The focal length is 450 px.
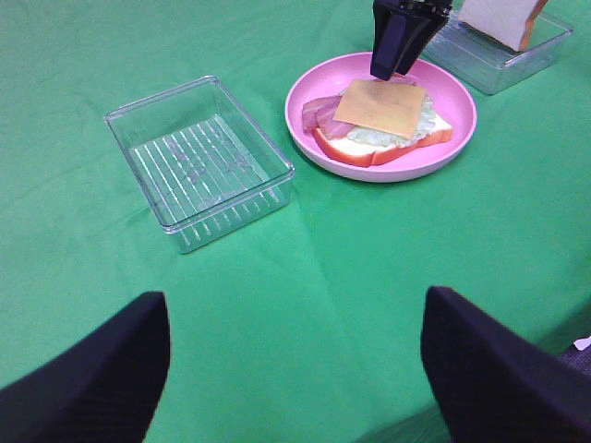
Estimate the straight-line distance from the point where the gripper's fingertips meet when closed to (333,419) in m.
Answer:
0.248

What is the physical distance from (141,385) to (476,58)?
1.856 feet

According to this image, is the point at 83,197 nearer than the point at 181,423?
No

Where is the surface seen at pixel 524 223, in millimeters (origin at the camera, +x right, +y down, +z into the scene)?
(219, 21, 436)

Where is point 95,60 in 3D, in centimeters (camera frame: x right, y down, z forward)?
(-28.4, -20.2, 65.8)

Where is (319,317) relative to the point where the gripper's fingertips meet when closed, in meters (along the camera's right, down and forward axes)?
(0.022, 0.066, 0.262)

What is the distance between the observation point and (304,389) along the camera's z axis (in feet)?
1.136

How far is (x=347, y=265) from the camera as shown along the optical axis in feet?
1.360

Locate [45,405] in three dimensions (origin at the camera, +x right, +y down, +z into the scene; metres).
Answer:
(-0.037, 0.031, 0.069)

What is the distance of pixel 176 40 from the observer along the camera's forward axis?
2.241ft

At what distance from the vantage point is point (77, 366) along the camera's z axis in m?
0.081

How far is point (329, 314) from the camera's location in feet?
1.262

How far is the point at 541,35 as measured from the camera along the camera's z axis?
0.603 m

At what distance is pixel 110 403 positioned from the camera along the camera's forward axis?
0.085m

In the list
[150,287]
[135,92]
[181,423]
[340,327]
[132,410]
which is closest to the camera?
[132,410]

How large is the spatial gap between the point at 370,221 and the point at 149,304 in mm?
357

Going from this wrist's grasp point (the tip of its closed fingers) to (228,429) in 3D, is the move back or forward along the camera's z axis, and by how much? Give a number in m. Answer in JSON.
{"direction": "forward", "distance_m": 0.210}

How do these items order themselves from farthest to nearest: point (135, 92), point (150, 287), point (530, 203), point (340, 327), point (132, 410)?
point (135, 92)
point (530, 203)
point (150, 287)
point (340, 327)
point (132, 410)

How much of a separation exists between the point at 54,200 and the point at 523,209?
0.476m

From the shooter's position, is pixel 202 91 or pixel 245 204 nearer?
pixel 245 204

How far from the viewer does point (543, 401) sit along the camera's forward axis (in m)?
0.069

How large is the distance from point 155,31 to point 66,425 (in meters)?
0.720

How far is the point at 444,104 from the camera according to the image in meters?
0.536

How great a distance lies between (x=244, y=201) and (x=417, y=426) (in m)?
0.232

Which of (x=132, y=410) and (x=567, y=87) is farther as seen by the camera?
(x=567, y=87)

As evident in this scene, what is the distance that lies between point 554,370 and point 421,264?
1.119 ft

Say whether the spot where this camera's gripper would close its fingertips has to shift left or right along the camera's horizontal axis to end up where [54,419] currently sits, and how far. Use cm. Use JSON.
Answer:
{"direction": "left", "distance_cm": 3.4}
